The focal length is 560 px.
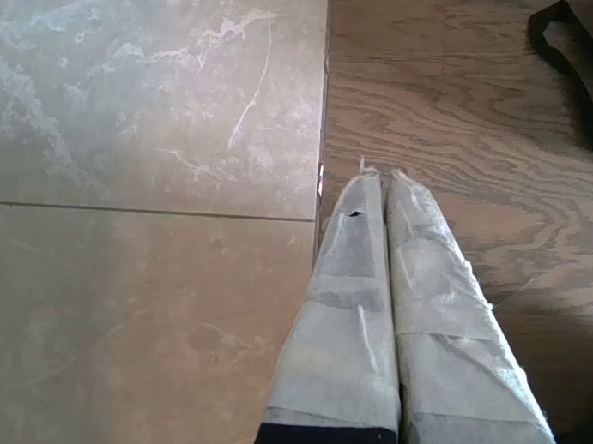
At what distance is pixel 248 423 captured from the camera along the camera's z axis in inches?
23.83

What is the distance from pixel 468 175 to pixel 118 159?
0.389 m

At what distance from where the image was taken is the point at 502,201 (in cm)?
59.5

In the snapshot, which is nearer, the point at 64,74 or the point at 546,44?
the point at 546,44

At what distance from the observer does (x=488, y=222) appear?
1.954 ft

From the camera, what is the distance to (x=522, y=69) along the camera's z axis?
595 millimetres

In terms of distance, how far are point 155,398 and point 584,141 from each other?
21.61 inches

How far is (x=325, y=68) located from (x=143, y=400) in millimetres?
419

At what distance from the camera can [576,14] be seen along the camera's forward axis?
0.588 m

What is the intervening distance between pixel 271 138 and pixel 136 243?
189mm

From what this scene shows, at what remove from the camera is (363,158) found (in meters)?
0.603

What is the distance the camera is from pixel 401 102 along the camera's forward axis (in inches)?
23.90

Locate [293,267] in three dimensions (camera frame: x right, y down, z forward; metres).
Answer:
(-0.001, 0.050, 0.611)

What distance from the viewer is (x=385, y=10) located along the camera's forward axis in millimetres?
611

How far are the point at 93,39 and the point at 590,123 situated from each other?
1.852 feet

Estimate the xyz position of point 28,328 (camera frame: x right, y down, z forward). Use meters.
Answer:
(-0.296, 0.119, 0.634)

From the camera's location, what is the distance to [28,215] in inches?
25.10

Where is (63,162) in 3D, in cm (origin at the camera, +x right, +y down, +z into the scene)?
(-25.8, -6.7, 63.6)

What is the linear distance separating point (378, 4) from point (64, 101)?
369 millimetres

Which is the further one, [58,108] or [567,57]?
[58,108]
